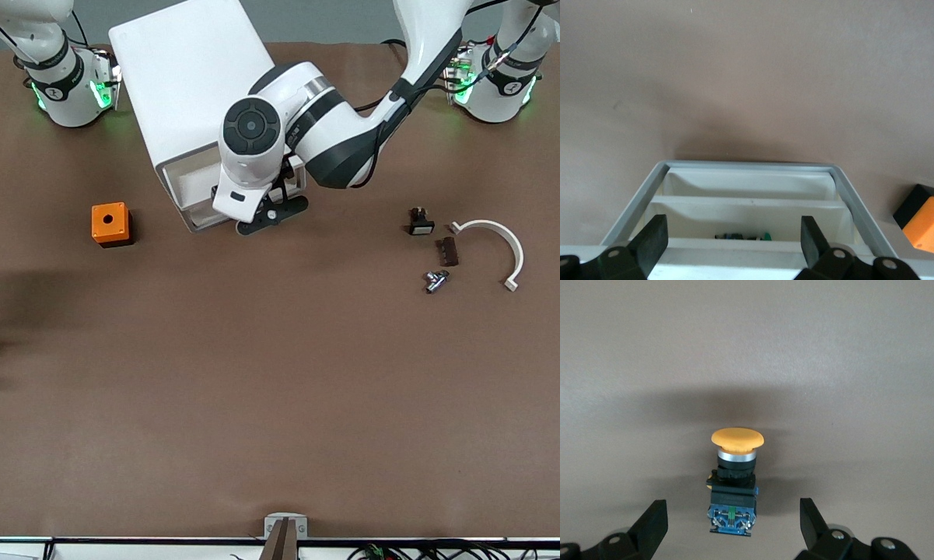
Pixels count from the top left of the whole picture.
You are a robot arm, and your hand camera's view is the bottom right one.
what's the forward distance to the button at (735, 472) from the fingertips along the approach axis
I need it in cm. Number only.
0.9
